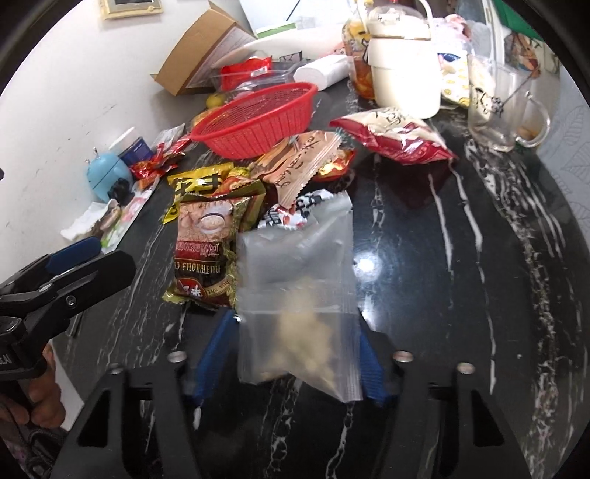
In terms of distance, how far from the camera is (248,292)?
4.39 inches

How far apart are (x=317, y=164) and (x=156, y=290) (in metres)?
0.18

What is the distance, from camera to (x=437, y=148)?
15.6 centimetres

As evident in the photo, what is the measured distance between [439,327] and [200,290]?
0.15 meters

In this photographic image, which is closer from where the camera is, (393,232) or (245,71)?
(393,232)

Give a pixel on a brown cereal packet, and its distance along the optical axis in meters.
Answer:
(207, 240), 0.135 meters

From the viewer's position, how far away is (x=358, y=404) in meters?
0.10

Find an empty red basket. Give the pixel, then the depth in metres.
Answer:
[258, 125], 0.202 metres

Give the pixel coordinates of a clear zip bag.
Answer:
(295, 295)

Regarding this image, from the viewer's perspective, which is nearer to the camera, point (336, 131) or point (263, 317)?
point (263, 317)

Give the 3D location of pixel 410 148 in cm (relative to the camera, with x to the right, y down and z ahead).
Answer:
(9.3, -7.9, 14.3)

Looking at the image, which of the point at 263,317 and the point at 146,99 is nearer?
the point at 263,317

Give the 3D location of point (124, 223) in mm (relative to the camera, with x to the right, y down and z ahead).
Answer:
(-268, -46, 293)

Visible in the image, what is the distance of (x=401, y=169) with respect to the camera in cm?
18.9

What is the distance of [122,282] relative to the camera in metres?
0.09

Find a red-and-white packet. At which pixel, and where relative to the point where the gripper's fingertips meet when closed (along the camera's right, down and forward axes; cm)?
(398,136), offset (8.6, -12.9, 2.2)

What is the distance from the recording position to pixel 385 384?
0.06 meters

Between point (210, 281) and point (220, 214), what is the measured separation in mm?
43

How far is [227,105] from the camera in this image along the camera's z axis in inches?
11.93

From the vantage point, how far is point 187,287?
139 millimetres

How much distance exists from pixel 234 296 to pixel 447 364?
0.14 meters
